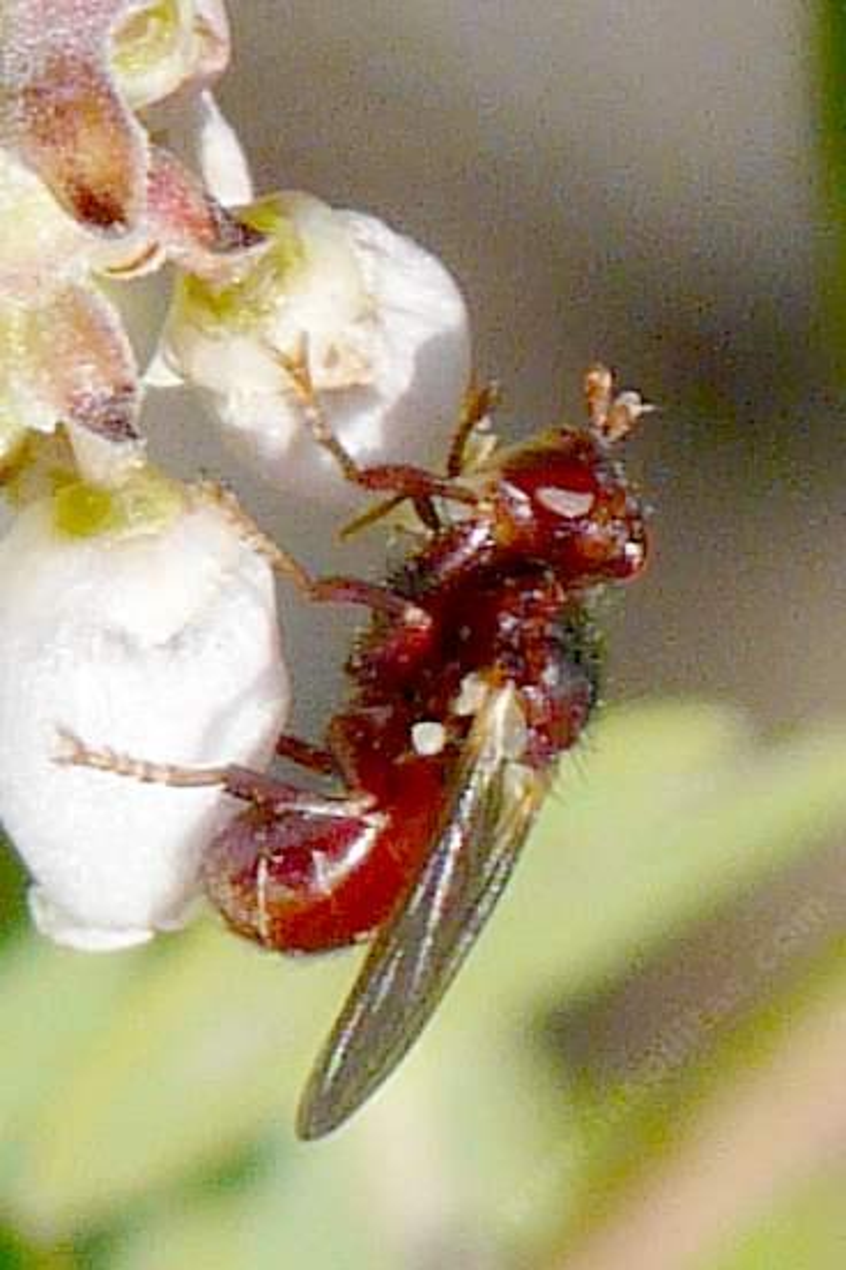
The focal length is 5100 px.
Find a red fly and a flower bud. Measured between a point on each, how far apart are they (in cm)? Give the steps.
Red fly: at (428, 725), depth ≈ 6.5 cm
Flower bud: at (341, 339), depth ≈ 6.2 cm
Offset across the image ≈ 0.5 cm
Depth offset = 6.5 − 6.2 = 0.3 cm
Total distance = √(offset across the image² + depth offset²) = √(0.5² + 0.3²) = 0.6 cm
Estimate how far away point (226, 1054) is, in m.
0.074
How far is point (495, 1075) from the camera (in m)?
0.082
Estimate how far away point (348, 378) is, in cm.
6.2
